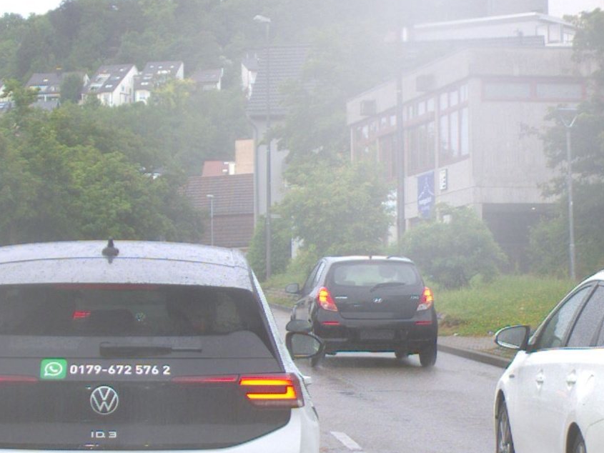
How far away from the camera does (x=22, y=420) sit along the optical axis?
9.24 m

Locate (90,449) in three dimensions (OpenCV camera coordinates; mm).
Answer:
(-795, 835, 9186)

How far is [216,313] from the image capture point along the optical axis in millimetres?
9453

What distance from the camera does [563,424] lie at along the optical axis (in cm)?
1352

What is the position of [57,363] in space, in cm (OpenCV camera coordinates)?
(-94, 52, 936)

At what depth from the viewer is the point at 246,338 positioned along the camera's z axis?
924 centimetres

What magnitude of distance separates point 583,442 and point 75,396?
432cm

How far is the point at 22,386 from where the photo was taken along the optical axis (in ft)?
30.0

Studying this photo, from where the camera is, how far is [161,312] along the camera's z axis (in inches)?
365

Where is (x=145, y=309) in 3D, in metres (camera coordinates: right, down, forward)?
(-0.60, 0.31, 9.34)

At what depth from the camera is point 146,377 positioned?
9243 mm

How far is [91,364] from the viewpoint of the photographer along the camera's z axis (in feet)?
30.7

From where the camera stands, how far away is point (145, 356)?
927 cm
